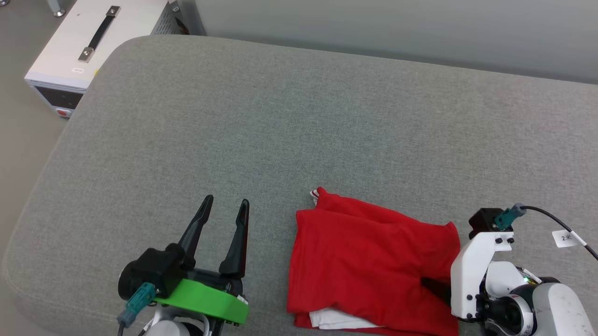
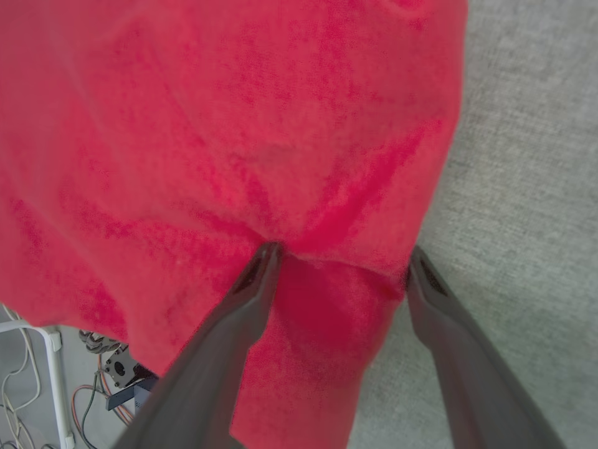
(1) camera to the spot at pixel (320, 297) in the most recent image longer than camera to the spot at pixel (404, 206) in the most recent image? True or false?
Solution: True.
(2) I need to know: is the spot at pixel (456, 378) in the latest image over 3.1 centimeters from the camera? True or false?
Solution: True.
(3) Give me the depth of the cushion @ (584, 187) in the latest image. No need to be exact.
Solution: Looks like 7 centimeters.
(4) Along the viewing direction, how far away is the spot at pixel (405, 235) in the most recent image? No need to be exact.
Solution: 9 centimeters.
